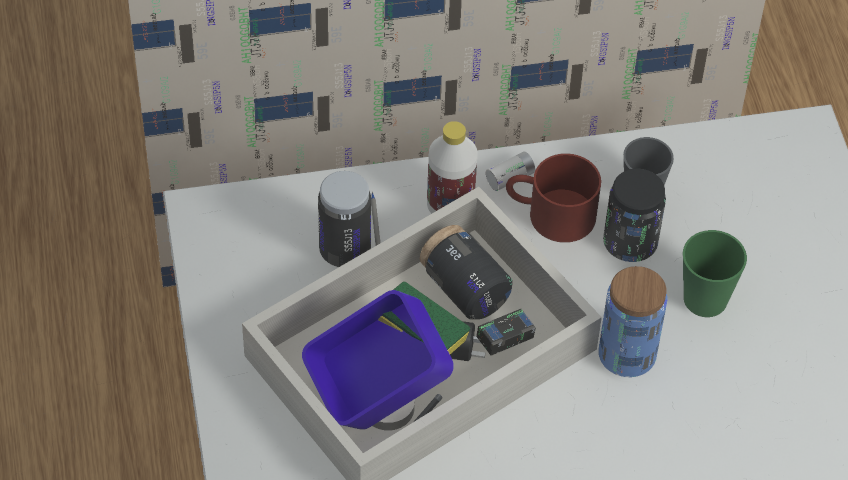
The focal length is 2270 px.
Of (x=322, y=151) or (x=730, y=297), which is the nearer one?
(x=730, y=297)

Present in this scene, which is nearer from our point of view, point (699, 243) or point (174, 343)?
point (699, 243)

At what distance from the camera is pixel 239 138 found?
3.554 m

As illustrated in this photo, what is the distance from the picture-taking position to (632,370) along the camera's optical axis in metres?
2.927

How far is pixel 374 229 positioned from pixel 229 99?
0.506 m

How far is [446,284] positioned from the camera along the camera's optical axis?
2.963 meters

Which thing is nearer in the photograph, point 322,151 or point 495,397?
point 495,397

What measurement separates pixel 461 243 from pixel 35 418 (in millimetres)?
1021

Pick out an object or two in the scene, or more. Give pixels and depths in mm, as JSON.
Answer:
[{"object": "box", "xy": [505, 332], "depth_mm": 2913}]

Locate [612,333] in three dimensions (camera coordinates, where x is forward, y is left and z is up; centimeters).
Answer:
(288.0, -23.9, -11.9)

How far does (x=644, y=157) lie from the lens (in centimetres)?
309.9

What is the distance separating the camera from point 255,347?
2.894m

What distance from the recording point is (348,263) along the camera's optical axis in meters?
2.952

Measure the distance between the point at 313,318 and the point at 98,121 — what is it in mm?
1203

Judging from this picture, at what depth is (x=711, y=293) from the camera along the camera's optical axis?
9.667 ft

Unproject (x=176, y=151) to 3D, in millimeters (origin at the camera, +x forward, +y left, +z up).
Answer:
(3552, 387, 139)

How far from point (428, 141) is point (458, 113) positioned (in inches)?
3.04

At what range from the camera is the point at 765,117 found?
126.45 inches
